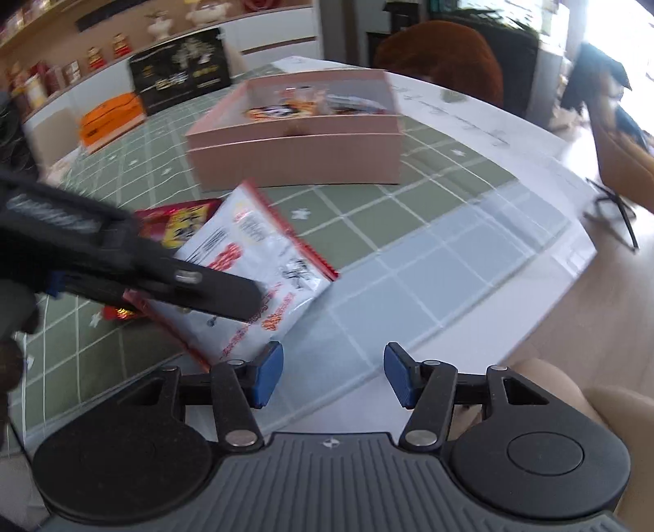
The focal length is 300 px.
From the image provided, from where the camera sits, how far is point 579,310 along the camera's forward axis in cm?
100.9

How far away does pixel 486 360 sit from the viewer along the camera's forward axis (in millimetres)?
157

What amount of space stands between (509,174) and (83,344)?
43.5 cm

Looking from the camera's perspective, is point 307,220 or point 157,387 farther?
point 307,220

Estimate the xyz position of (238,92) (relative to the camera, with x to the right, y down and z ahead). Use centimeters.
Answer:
(-12.1, -24.3, 33.9)

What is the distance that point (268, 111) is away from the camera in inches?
11.65

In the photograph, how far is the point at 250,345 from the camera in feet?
0.485

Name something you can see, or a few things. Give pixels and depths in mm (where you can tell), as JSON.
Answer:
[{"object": "table", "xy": [470, 262], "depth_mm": 204}, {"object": "pink box", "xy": [294, 143], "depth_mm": 245}, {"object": "black box", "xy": [179, 69], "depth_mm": 525}, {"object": "orange box", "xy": [110, 118], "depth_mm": 460}, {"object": "white snack packet", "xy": [253, 266]}]

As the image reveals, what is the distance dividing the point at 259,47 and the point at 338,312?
60.95 inches

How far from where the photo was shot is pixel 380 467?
4.8 centimetres

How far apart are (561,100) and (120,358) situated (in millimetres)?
2233

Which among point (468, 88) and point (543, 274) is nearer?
point (543, 274)

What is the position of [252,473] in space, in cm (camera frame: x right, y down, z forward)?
(-1.4, 3.6, 4.6)

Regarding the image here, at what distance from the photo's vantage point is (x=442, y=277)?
0.198 meters

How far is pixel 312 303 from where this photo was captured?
19.3 centimetres

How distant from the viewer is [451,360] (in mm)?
160

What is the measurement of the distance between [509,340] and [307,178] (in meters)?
0.216

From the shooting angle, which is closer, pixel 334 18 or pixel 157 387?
pixel 157 387
